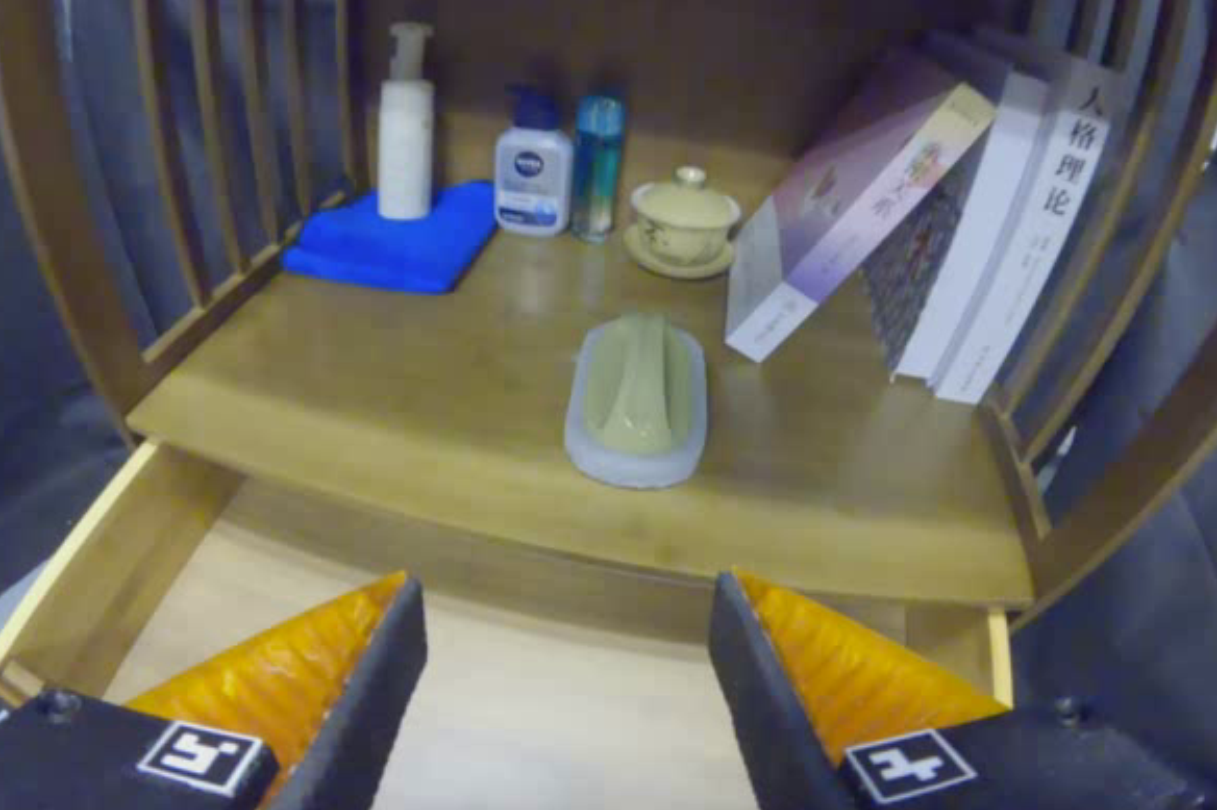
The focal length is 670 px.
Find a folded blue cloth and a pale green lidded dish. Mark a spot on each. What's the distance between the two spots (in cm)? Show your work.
Folded blue cloth: pixel (394, 240), depth ≈ 49.0 cm
Pale green lidded dish: pixel (638, 396), depth ≈ 32.6 cm
Difference across the image ≈ 20.5 cm
Depth difference = 49.0 − 32.6 = 16.4 cm
Straight-line distance = √(difference across the image² + depth difference²) = √(20.5² + 16.4²) = 26.3 cm
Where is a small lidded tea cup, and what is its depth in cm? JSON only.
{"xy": [684, 219], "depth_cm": 47.8}
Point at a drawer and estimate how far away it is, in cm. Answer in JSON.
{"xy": [530, 729], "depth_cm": 31.0}
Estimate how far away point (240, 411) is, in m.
0.35
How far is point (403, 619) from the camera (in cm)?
12.3
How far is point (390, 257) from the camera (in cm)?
47.4
